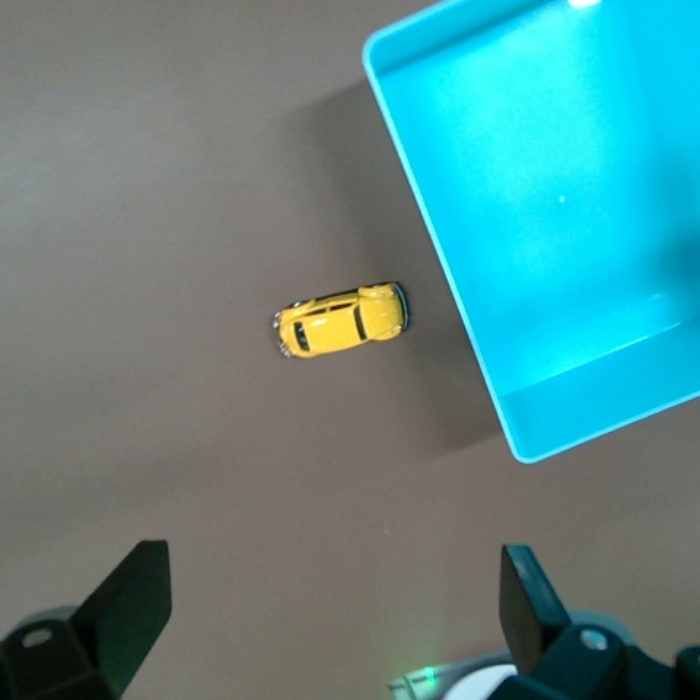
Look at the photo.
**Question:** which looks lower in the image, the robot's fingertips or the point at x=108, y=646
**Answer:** the point at x=108, y=646

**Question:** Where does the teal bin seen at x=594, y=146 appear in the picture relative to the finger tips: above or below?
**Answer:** above

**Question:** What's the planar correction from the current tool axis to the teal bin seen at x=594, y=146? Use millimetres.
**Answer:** right by 193, then up by 194

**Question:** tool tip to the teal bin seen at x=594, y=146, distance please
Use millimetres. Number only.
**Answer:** 425

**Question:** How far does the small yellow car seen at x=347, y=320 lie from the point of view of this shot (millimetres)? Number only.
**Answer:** 467

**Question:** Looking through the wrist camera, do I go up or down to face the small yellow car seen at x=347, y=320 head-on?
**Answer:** up

